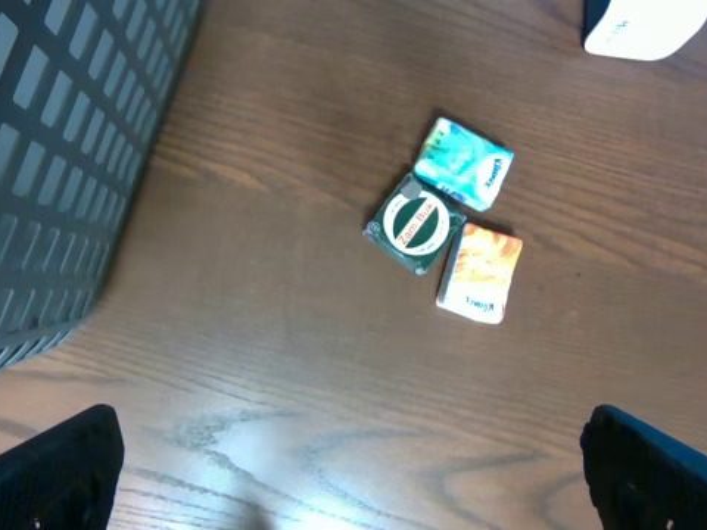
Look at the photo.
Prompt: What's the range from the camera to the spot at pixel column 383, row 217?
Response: ~40.0 centimeters

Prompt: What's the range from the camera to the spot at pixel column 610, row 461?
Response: ~8.6 centimeters

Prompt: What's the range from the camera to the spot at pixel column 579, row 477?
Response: ~42.3 centimeters

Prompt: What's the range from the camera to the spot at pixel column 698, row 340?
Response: ~44.4 centimeters

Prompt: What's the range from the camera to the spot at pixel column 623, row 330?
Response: ~43.8 centimeters

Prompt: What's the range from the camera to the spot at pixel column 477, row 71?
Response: ~44.7 centimeters

